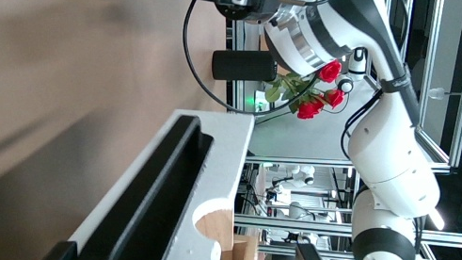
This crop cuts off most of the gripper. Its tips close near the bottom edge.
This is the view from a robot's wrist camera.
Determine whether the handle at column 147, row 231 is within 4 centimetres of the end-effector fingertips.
Yes.
